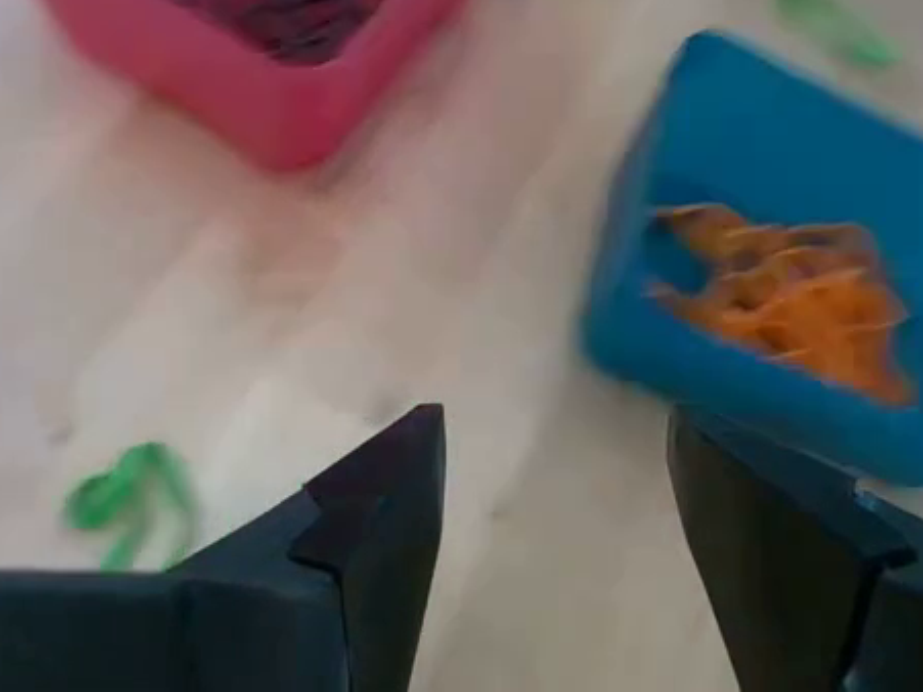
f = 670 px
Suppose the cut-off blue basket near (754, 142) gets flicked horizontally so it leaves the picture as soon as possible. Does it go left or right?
right
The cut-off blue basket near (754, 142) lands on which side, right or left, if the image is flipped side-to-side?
left
